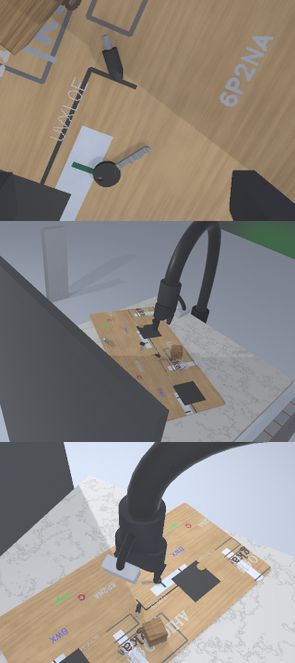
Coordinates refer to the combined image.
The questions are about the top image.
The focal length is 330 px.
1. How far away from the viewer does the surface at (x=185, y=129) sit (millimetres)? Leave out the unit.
274
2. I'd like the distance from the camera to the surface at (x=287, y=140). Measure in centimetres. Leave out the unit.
28.7
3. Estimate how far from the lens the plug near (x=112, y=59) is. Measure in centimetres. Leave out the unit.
23.3
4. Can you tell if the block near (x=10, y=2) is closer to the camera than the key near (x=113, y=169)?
Yes.
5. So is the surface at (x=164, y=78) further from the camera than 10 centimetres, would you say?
Yes.
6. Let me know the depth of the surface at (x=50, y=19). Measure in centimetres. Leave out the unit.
22.8
